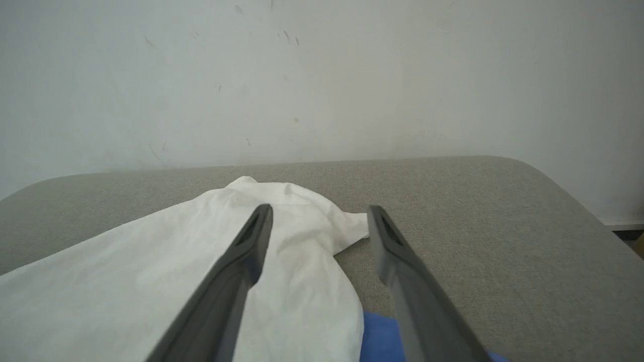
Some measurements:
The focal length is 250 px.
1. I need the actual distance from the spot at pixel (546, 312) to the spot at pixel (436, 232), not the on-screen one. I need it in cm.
11.4 centimeters
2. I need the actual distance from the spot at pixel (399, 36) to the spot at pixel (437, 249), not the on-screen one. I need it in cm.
37.3 centimeters
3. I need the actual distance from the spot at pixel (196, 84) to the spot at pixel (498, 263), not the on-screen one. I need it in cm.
59.8 centimeters
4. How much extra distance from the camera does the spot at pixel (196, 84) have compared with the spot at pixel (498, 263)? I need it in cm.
Roughly 28.6 centimeters.
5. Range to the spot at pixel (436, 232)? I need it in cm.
28.2 centimeters, roughly.
